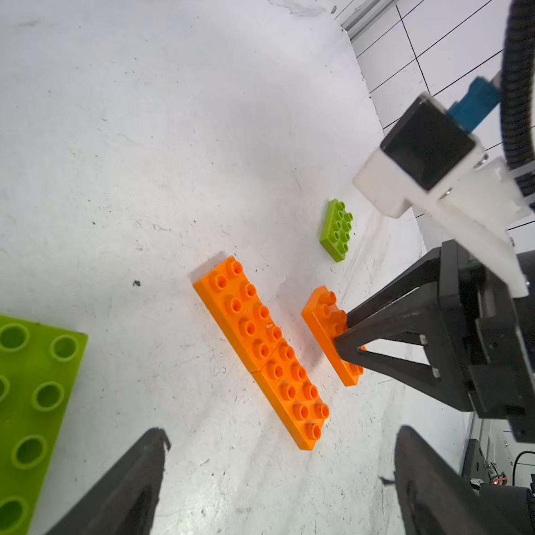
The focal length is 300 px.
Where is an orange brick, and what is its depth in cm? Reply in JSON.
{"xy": [287, 387], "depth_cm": 18.9}
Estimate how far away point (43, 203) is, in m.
0.132
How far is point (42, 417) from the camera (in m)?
0.103
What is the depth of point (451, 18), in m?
0.555
